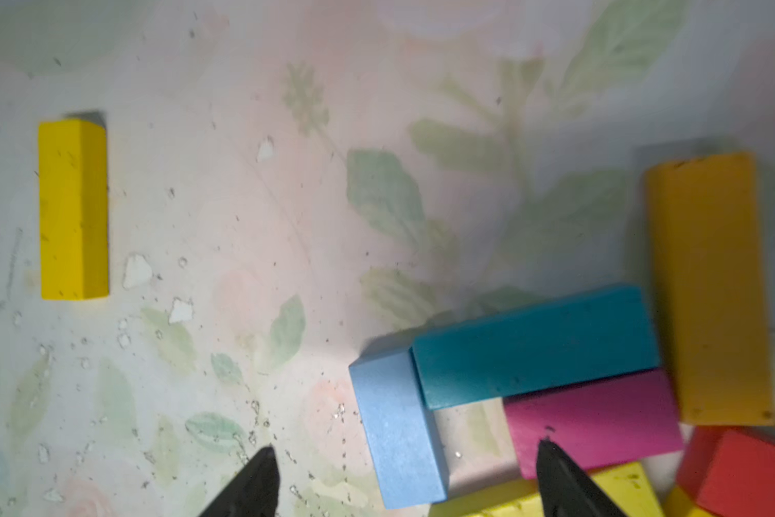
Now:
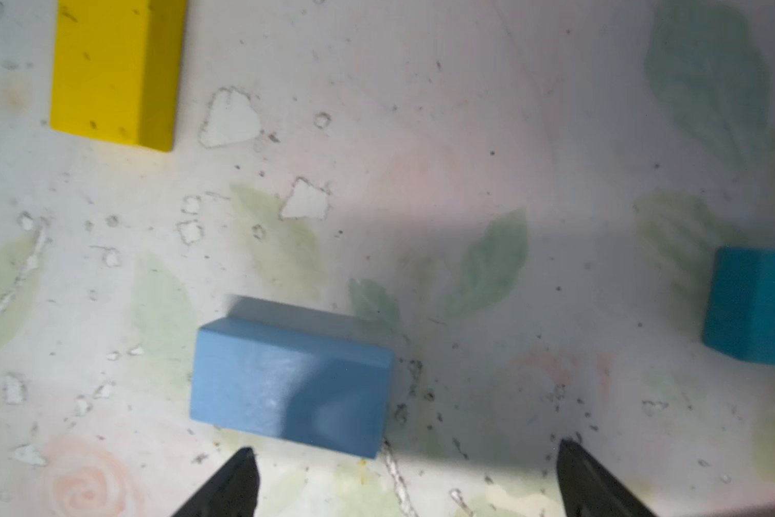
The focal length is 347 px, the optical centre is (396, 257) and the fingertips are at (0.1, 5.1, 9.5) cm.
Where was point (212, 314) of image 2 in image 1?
[141, 389]
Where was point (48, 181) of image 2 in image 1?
[50, 323]
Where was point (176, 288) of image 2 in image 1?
[120, 376]
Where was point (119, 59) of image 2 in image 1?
[70, 256]
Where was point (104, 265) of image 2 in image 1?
[82, 368]
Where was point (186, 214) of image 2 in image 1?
[120, 330]
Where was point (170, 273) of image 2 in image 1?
[116, 367]
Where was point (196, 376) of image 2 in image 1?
[137, 430]
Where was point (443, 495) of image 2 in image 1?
[287, 491]
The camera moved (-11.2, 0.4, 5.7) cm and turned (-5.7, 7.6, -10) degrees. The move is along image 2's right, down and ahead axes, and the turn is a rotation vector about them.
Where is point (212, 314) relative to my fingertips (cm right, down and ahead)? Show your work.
In image 1: (141, 389)
Lens distortion: small
With the camera's turn undone = (141, 389) rotated by (5.7, -7.6, 10) degrees = (52, 310)
Shift in x = 52 − 212 = -160 px
Pixels from centre = 52 − 396 = -344 px
Depth = (focal length × move right − pixels from centre × move ahead) / shift = (347 × (-11.2) − (-344) × 5.7) / (-160) = (-3886.4 − (-1960.8)) / (-160) = -1925.6 / (-160) = 12.0 cm
Right of the camera = (x − centre x) × depth / focal length = (212 − 396) × 12.0 / 347 = -6.4 cm
Down from the camera = (y − centre y) × depth / focal length = (314 − 257) × 12.0 / 347 = 2.0 cm
Offset = (right, down, depth) − fingertips = (-6.4, 2.0, 12.0) − (0.1, 5.1, 9.5) = (-6.5, -3.1, 2.5) cm
Between the fingers? no
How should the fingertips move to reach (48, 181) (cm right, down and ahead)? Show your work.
In image 1: (50, 323)
Lens distortion: small
With the camera's turn undone = (50, 323) rotated by (5.7, -7.6, 10) degrees = (-58, 221)
Shift in x = -58 − 48 = -106 px
Pixels from centre = -58 − 396 = -454 px
Depth = (focal length × move right − pixels from centre × move ahead) / shift = (347 × (-11.2) − (-454) × 5.7) / (-106) = (-3886.4 − (-2587.8)) / (-106) = -1298.6 / (-106) = 12.3 cm
Right of the camera ≈ -12.4 cm
Down from the camera ≈ -2.5 cm
Offset = (right, down, depth) − fingertips = (-12.4, -2.5, 12.3) − (0.1, 5.1, 9.5) = (-12.5, -7.6, 2.8) cm
Between the fingers? no
